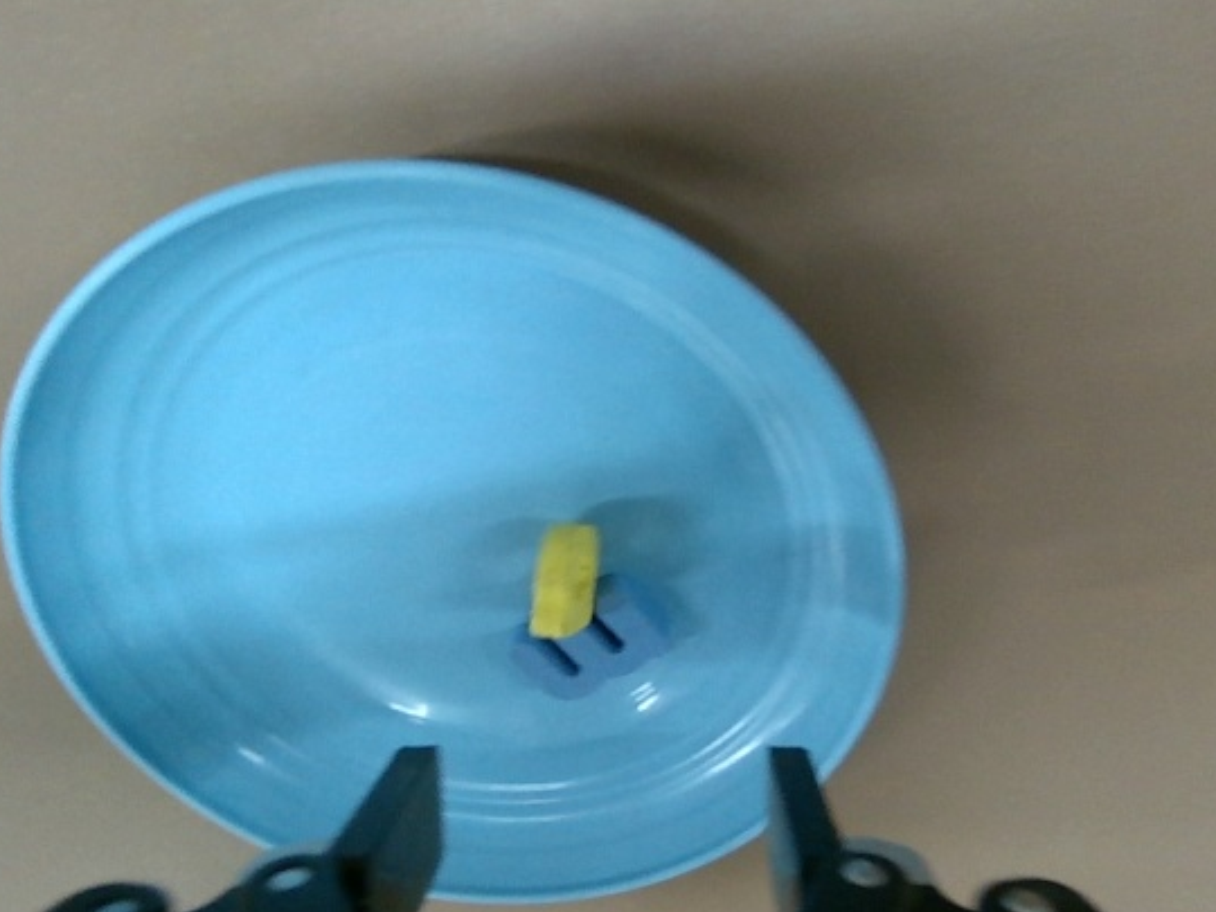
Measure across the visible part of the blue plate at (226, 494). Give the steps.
Actual span ≈ 19.0 cm
Edge pixels: (14, 396), (892, 659)
Span in pixels = sqrt((892 - 14)^2 + (659 - 396)^2) = 917 px
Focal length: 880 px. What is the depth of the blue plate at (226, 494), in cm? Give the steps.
Depth = focal length * actual span / span in pixels = 880 * 19.0 / 917 = 18.2 cm
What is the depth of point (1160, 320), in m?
0.186
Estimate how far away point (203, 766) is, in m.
0.223
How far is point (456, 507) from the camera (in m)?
0.204
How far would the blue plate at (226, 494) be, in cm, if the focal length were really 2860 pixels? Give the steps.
Depth = focal length * actual span / span in pixels = 2860 * 19.0 / 917 = 59.3 cm
